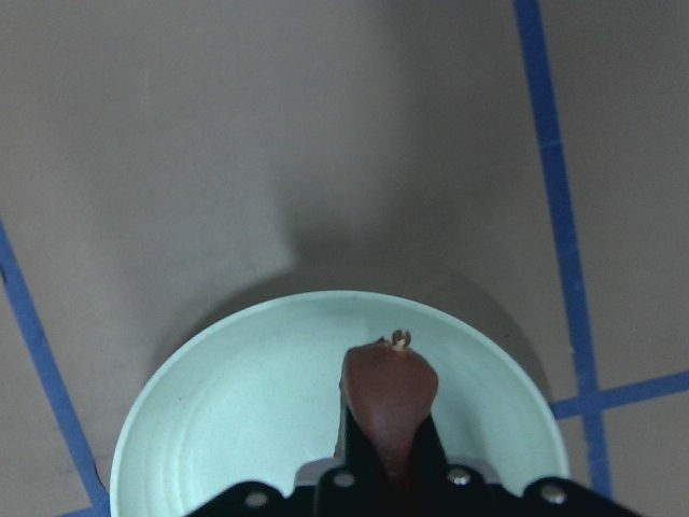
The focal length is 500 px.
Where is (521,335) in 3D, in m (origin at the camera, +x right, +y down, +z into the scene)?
(0.078, 0.035, 0.226)

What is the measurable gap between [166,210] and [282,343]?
76mm

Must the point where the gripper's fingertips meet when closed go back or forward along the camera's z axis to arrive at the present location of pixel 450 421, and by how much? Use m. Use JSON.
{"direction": "forward", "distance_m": 0.066}

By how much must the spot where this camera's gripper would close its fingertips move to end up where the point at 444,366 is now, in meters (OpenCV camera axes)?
(0.030, -0.011, 0.058)

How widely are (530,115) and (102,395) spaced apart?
22.7 cm

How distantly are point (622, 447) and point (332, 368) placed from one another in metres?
0.14

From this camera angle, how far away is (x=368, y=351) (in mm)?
159

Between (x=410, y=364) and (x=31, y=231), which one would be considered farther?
(x=31, y=231)

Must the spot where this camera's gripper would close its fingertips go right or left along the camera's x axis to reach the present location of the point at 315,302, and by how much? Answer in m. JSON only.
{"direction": "left", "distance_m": 0.025}

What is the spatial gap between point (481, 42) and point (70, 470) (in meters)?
0.27

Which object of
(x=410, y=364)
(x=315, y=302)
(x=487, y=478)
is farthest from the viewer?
(x=315, y=302)

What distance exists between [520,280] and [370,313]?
0.227 feet

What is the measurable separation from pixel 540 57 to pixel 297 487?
0.18 m

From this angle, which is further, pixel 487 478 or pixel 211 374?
pixel 211 374

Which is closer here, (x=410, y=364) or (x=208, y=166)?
(x=410, y=364)

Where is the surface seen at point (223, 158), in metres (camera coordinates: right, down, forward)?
(-0.053, -0.042, 0.211)

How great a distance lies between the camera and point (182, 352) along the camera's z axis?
0.20 meters

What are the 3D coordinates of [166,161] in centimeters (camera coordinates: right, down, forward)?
(-7.7, -4.1, 21.1)

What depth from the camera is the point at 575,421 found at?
23.4 cm

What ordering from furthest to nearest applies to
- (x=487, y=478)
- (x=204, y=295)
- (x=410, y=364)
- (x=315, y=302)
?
(x=204, y=295)
(x=315, y=302)
(x=410, y=364)
(x=487, y=478)

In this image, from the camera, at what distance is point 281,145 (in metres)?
0.21

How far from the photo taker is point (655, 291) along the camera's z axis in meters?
0.22

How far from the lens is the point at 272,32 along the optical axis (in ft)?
0.66

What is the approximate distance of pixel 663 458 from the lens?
0.780 ft

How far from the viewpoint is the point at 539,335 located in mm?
226

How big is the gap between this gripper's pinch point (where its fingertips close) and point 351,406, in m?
0.02

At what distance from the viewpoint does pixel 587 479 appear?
240mm
